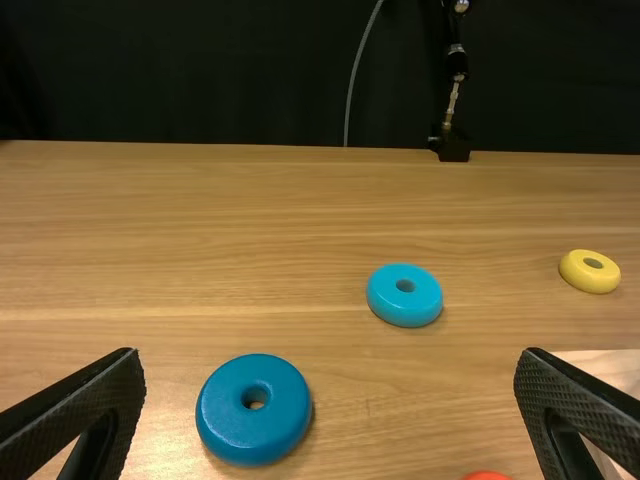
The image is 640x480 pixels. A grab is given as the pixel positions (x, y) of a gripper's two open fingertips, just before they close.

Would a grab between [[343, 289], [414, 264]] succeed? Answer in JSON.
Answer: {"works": false, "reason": "slips"}

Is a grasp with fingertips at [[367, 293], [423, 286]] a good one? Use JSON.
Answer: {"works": false, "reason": "too_narrow"}

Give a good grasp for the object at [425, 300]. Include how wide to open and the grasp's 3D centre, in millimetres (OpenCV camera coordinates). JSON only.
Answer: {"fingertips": [[354, 287], [454, 314]], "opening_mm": 83, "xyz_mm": [66, 52, 323]}

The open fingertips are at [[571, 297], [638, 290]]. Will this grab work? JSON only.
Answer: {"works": false, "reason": "slips"}

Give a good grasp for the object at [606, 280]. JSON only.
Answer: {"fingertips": [[548, 260], [628, 295]]}

